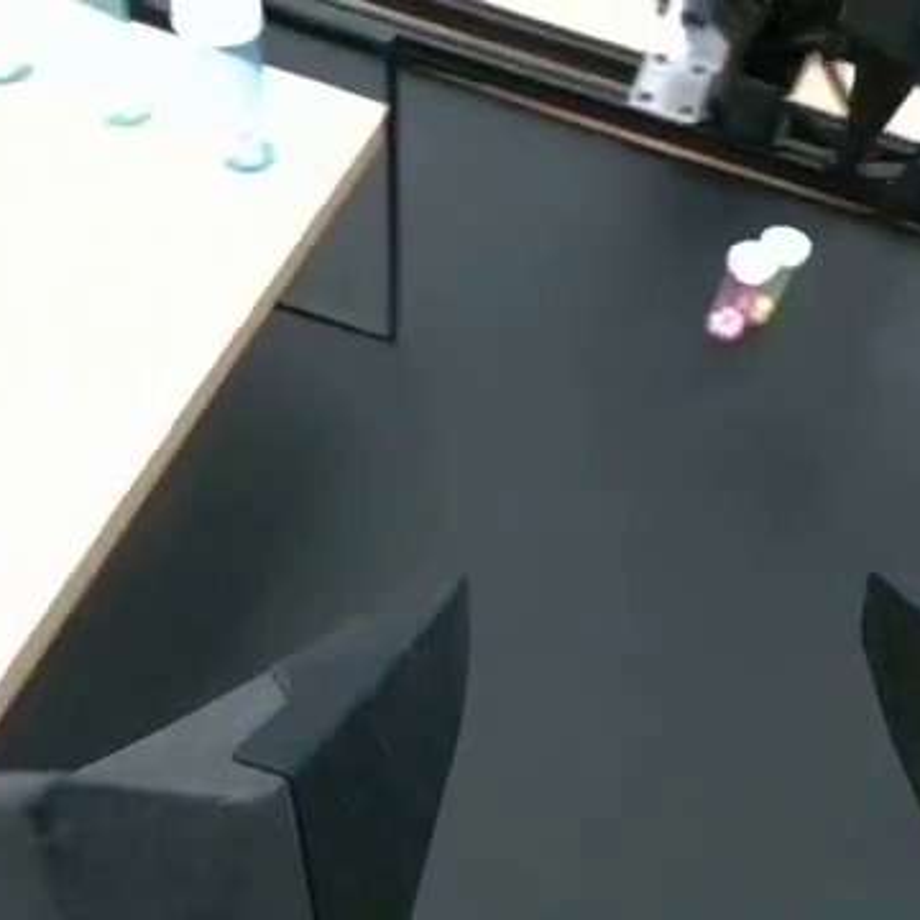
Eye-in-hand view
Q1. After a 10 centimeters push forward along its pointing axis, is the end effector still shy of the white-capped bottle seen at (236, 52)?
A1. Yes

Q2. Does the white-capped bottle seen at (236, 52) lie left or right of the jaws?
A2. left

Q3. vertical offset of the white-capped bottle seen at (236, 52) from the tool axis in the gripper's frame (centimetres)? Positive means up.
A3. 9.3

